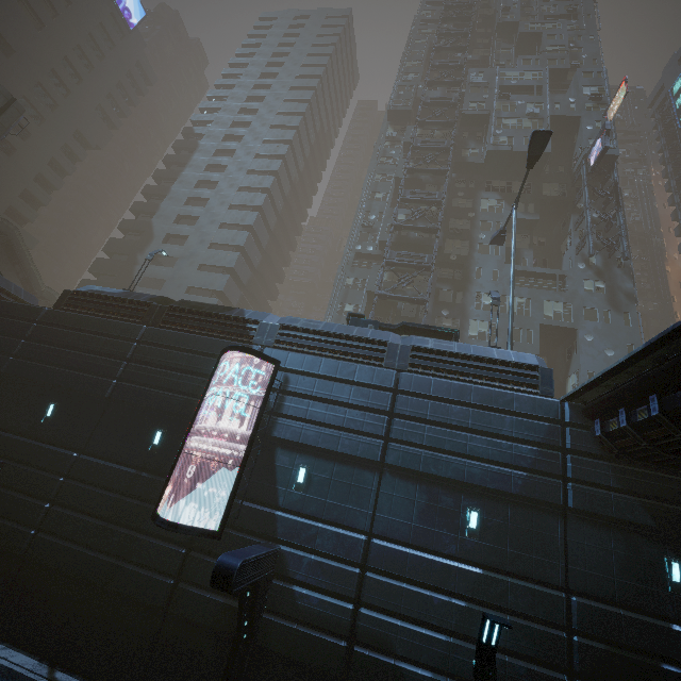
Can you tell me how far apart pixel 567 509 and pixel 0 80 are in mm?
64888

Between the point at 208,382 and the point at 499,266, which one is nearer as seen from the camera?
the point at 208,382

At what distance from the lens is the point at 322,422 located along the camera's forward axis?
13.1m

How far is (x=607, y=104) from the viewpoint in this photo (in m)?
36.0

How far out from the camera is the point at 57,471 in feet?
44.4

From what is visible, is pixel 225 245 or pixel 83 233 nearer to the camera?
pixel 225 245

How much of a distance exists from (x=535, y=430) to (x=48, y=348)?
21.5m

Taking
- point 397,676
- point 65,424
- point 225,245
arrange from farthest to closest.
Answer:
point 225,245, point 65,424, point 397,676

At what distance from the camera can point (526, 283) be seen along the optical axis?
32094 millimetres

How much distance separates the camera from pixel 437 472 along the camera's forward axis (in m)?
11.9

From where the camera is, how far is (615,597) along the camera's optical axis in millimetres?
10000

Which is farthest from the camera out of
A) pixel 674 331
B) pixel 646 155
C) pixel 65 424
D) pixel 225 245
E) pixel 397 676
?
pixel 646 155

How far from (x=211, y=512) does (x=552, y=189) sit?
41.9 meters

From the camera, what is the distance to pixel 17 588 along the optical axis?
39.3 feet

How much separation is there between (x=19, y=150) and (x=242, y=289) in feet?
109

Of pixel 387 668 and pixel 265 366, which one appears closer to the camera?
pixel 387 668

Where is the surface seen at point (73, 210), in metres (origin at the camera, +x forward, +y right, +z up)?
(67.94, -53.18, 26.01)

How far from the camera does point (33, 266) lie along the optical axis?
34250 mm

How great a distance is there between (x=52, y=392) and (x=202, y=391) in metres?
7.32

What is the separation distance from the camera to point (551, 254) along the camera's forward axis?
37.3 m

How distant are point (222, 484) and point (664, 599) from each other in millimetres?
14227

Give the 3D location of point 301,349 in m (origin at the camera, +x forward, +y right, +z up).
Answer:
(15.02, -1.71, -0.40)

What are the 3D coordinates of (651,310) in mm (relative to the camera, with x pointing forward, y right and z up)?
(53000, 48445, 4720)
